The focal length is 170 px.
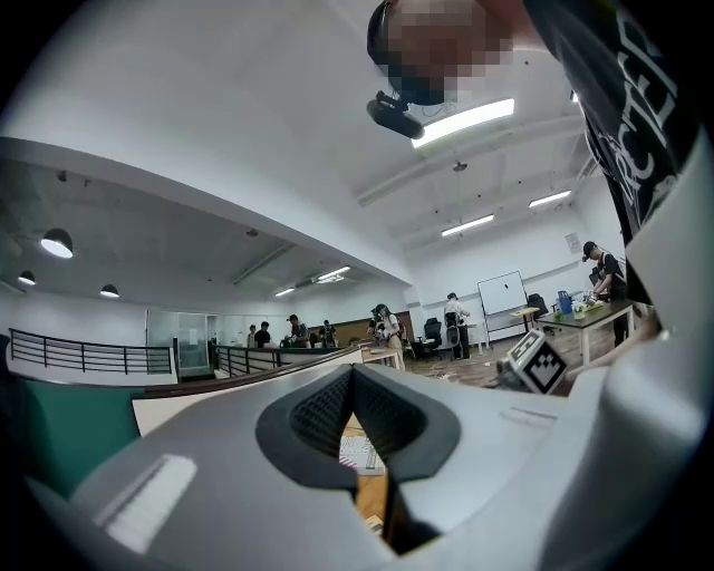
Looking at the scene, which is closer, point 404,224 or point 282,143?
point 282,143

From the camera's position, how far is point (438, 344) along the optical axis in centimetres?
415.6

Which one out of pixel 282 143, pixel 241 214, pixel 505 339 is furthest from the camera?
pixel 505 339

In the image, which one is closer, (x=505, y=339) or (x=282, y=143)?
(x=282, y=143)

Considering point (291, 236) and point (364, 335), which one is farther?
point (364, 335)

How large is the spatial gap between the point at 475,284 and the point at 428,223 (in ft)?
6.847

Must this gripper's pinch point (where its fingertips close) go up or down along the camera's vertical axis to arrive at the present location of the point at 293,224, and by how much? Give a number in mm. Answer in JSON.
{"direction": "up", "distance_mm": 606}

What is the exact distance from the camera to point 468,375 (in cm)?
237.2

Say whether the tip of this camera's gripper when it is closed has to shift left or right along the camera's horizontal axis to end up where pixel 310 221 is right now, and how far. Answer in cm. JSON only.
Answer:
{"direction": "left", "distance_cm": 49.8}

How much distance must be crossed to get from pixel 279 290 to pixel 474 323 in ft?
19.429

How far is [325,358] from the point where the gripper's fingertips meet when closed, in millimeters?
1234

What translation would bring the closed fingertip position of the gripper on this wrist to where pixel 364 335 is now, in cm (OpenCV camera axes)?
(18.1, 140.6, 464.9)

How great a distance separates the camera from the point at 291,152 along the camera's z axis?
1.592m

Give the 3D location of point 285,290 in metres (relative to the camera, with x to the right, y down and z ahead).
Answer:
(-2.394, 0.184, 5.289)

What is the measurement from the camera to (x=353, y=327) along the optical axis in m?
4.901

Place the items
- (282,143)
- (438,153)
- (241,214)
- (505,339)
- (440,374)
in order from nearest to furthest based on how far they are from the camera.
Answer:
(241,214) → (282,143) → (438,153) → (440,374) → (505,339)

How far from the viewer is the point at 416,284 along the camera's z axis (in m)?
4.770

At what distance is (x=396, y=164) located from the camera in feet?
8.055

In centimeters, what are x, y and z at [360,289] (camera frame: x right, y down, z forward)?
(9.9, 13.9, 520.9)

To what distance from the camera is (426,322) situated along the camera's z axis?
14.812ft

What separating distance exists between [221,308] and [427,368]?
5.571 m

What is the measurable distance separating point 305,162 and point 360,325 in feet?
13.674

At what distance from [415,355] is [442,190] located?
4.037 meters

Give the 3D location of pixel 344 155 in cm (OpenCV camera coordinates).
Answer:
(-20.6, -197.7, 219.2)

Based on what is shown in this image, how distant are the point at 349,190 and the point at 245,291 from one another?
4.375 m

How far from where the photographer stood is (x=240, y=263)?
12.335 ft

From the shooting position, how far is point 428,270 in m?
4.647
